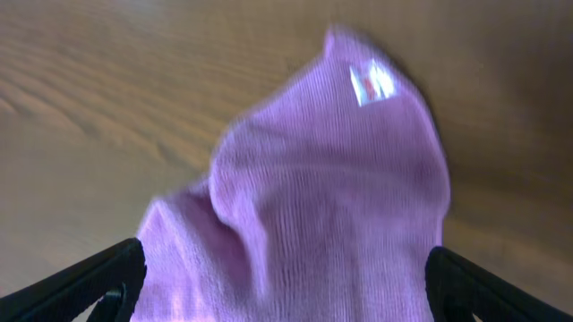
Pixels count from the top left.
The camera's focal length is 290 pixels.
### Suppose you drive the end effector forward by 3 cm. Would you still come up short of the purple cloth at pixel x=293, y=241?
Yes

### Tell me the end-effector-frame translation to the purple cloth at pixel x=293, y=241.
Right by 0.6 cm; down by 5.2 cm; forward by 7.5 cm

